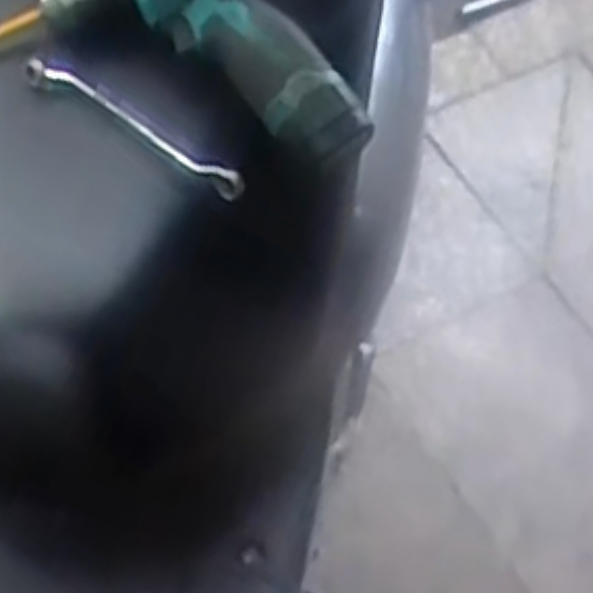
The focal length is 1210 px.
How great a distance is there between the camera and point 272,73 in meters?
0.72

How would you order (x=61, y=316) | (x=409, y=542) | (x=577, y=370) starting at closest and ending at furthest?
(x=61, y=316) → (x=409, y=542) → (x=577, y=370)

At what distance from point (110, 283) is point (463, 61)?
120.0 centimetres

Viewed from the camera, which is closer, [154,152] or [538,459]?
[154,152]

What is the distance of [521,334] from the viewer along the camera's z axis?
158.7 cm

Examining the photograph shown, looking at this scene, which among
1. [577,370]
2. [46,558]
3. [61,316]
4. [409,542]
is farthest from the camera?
[577,370]

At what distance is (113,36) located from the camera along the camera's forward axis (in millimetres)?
746

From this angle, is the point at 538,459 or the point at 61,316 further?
the point at 538,459

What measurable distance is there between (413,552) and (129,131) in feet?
2.55

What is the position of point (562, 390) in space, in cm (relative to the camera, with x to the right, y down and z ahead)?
(33.1, 11.8, 155.4)

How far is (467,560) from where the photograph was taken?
138.8 centimetres

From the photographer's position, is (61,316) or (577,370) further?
(577,370)

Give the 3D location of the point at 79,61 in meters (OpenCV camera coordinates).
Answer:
(-0.138, -0.150, 0.760)

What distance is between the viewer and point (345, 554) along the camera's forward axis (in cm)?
135.2

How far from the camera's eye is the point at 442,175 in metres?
1.66

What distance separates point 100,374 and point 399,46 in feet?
1.37

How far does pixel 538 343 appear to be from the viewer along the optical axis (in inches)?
62.48

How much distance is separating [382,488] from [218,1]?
792mm

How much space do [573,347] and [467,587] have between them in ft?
1.26

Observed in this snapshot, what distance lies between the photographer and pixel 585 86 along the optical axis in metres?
1.82

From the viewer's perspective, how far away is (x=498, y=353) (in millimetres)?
1553

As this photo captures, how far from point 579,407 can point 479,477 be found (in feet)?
0.60

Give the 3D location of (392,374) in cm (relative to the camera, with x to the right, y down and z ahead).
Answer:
(11.6, 9.4, 148.6)
